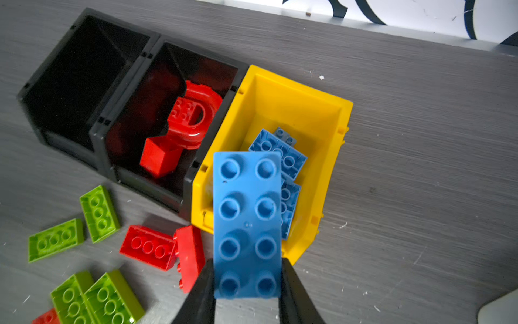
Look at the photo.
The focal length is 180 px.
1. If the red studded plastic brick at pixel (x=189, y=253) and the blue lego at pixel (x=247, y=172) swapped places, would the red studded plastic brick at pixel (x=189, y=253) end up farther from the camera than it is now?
no
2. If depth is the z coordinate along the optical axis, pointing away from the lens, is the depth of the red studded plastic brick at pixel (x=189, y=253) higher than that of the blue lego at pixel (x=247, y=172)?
yes
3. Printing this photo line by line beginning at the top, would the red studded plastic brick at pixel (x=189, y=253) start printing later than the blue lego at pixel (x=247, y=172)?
yes
